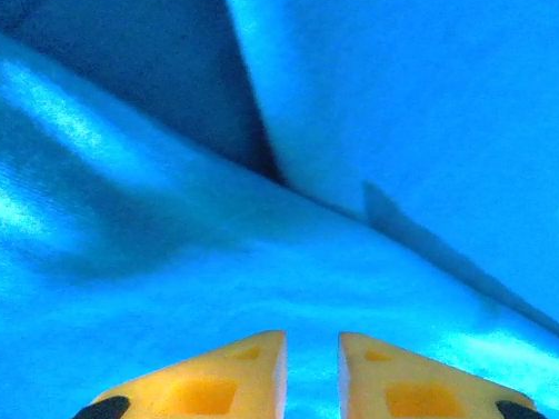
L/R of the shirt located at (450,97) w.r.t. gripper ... right
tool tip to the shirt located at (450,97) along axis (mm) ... 50
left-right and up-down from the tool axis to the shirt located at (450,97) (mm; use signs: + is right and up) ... (37, 43)
